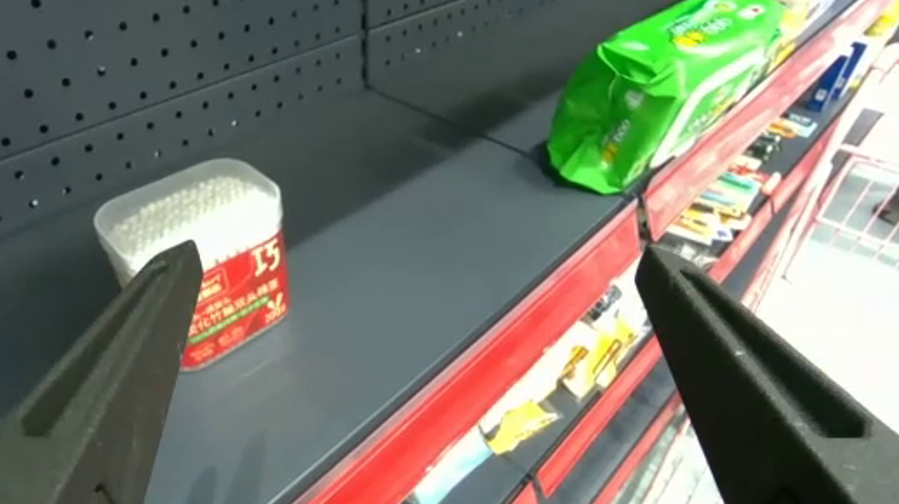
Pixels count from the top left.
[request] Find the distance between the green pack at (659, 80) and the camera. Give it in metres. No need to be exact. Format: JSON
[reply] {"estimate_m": 0.38}
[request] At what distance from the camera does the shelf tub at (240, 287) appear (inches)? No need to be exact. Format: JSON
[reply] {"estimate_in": 12}
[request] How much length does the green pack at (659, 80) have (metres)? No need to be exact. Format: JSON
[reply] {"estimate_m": 0.23}
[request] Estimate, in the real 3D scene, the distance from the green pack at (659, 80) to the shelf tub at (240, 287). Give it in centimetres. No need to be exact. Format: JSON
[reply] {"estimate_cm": 30}
